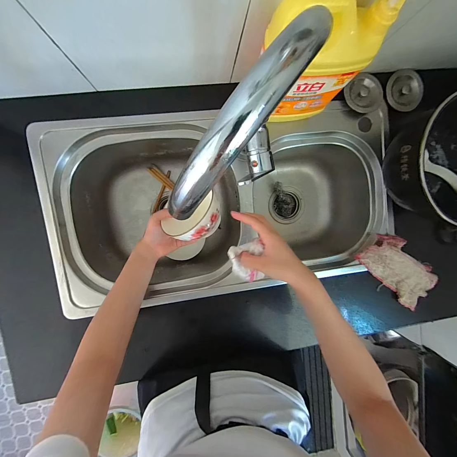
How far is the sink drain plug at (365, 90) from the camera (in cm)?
47.7
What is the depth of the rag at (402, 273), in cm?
52.2
